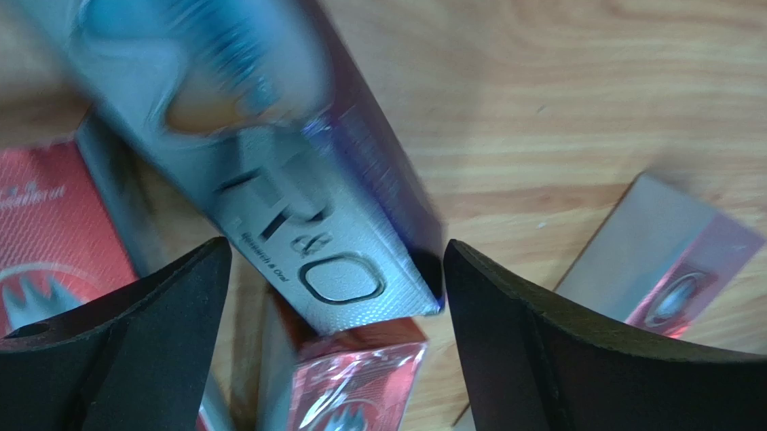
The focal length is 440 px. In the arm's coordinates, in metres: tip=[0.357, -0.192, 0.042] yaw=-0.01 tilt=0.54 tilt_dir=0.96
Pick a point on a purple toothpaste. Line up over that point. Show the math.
Purple toothpaste: at (305, 182)
Going straight down, the gripper lands at: (336, 252)
Error right in the picture ≈ -0.015 m
Error up in the picture ≈ 0.035 m
Picture right, in the arm's axes = (cos(yaw), sin(yaw)) = (cos(-0.01), sin(-0.01)) = (1.000, -0.010)
Picture up, in the arm's axes = (-sin(yaw), cos(yaw)) = (0.010, 1.000)
Move = error right × picture right + error up × picture up = -0.015 × (1.000, -0.010) + 0.035 × (0.010, 1.000) = (-0.015, 0.035) m
Target = tip + move = (0.357, -0.192) + (-0.015, 0.035) = (0.342, -0.157) m
Distance to move = √((-0.015)² + 0.035²) = 0.038 m
Lined up before the move (within 0.02 m)? 0.038 ≥ 0.02, so no
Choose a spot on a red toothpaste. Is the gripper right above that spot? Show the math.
Red toothpaste: at (357, 385)
Going straight down, the gripper lands at: (336, 252)
Error right in the picture ≈ 0.005 m
Error up in the picture ≈ -0.053 m
Picture right, in the arm's axes = (cos(yaw), sin(yaw)) = (cos(-0.01), sin(-0.01)) = (1.000, -0.010)
Picture up, in the arm's axes = (-sin(yaw), cos(yaw)) = (0.010, 1.000)
Move = error right × picture right + error up × picture up = 0.005 × (1.000, -0.010) + (-0.053) × (0.010, 1.000) = (0.004, -0.053) m
Target = tip + move = (0.357, -0.192) + (0.004, -0.053) = (0.361, -0.245) m
Distance to move = √(0.004² + (-0.053)²) = 0.053 m
Lined up (within 0.02 m)? 0.053 ≥ 0.02, so no
